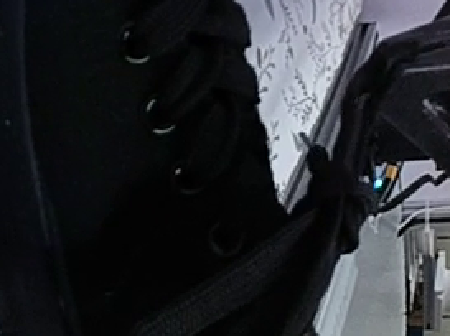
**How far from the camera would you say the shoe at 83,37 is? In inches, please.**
About 4.2 in

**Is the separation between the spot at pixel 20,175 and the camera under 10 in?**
Yep

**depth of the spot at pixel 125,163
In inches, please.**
About 4.6 in

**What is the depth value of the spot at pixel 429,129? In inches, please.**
About 6.1 in

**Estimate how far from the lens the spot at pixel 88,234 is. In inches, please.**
About 4.4 in

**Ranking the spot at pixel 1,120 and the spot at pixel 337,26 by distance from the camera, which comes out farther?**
The spot at pixel 337,26

